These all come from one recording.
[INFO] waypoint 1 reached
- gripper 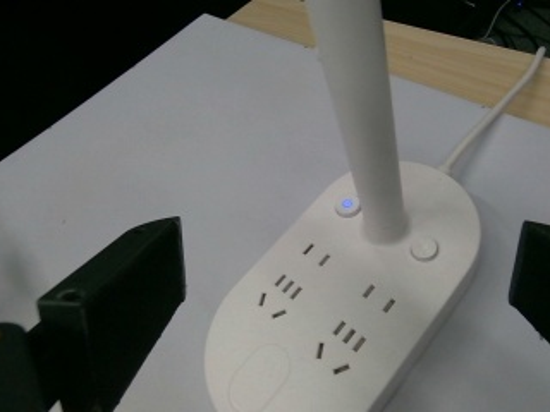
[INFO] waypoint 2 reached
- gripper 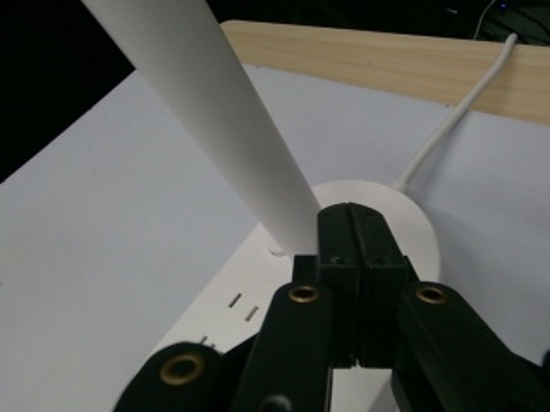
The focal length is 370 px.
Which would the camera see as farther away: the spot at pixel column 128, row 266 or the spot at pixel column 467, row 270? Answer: The spot at pixel column 128, row 266.
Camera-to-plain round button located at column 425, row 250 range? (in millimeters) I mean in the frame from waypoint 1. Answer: 189 millimetres.
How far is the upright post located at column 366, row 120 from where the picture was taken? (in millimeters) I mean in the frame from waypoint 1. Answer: 134 millimetres.
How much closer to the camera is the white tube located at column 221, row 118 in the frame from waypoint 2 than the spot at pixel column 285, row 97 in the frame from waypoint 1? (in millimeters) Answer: 256 millimetres.
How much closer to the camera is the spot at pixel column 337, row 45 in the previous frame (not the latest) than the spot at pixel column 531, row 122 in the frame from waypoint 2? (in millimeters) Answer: 84 millimetres.
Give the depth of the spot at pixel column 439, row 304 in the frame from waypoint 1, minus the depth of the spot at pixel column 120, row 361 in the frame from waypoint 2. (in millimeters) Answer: -53 millimetres.
